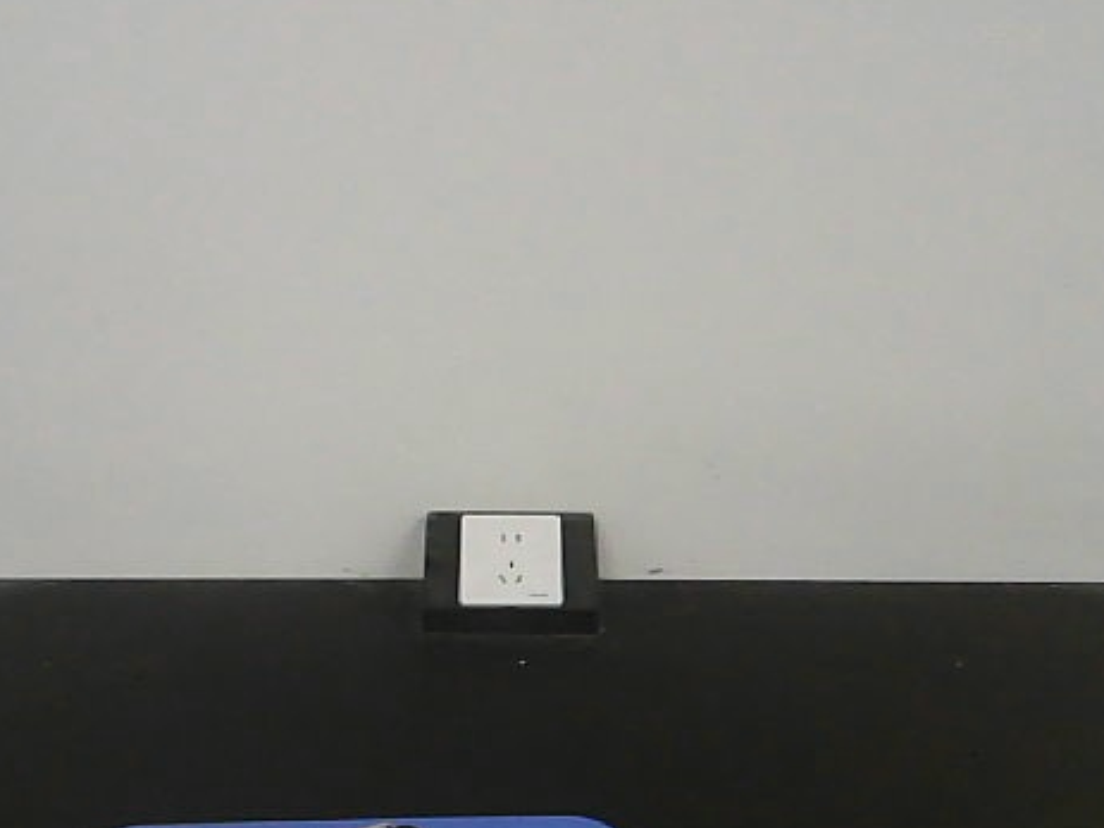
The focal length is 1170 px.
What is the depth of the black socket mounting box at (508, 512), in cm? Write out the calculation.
Physical size ≈ 15.0 cm
Edge pixels: (423, 514), (594, 511)
Apparent size = √((594 - 423)² + (514 - 511)²) = 171 px
Distance = focal length × physical size / apparent size = 1170 × 15.0 / 171 = 102.6 cm
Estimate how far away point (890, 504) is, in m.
1.026
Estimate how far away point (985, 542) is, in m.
1.051
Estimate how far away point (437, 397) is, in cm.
98.7
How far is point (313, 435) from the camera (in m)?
0.997
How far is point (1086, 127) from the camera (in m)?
0.894
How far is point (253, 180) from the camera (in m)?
0.904
